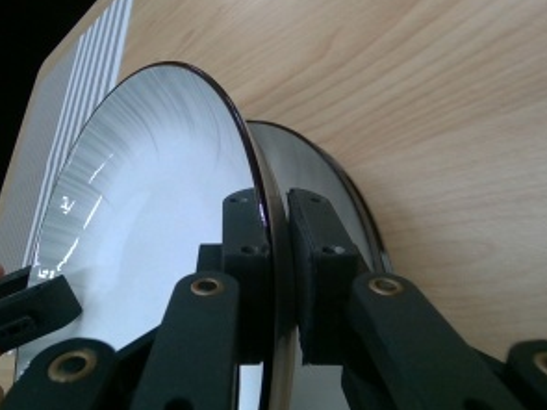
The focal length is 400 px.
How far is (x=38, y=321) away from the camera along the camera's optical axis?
0.593 ft

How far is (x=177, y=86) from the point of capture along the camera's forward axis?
0.513ft

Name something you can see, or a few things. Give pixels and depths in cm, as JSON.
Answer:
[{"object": "top plate", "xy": [145, 206], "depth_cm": 18.7}]

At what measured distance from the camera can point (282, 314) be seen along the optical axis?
0.08 m

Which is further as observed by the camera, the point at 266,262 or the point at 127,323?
the point at 127,323

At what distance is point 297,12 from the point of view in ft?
0.82

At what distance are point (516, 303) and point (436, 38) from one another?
11.4 centimetres

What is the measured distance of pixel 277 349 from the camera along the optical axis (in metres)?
0.08

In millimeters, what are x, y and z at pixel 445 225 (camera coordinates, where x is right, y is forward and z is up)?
(63, 153, -7)

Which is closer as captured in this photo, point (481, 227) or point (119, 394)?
point (119, 394)

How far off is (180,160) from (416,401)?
0.14 m

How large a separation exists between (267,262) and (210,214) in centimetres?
8.8

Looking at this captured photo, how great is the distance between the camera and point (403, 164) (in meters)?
0.17

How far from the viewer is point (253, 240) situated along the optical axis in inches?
3.18

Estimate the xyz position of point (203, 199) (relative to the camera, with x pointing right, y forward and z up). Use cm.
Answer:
(-2.9, 16.4, 0.2)

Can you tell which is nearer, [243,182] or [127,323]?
[243,182]

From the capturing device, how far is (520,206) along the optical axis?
140 mm

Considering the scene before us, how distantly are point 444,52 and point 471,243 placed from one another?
8.4 centimetres
